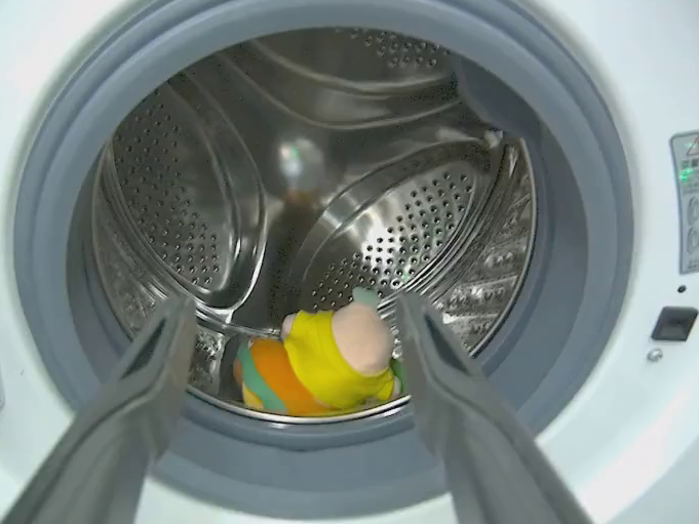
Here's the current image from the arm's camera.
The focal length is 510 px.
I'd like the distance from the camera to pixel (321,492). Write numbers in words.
Thirteen inches.
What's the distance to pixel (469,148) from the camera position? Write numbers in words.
Twenty-five inches.
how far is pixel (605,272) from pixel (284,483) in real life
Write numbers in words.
Ten inches.
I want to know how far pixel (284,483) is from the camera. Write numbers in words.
Thirteen inches.
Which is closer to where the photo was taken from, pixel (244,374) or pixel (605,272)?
Pixel (605,272).
